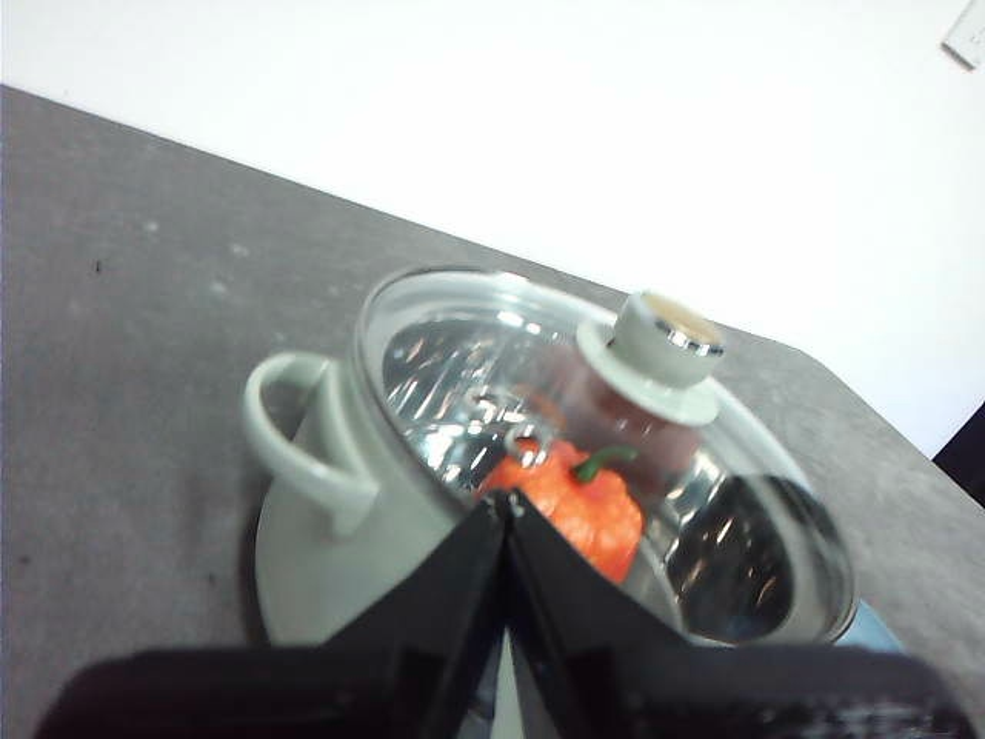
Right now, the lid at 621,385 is fifteen centimetres from the gripper tips.
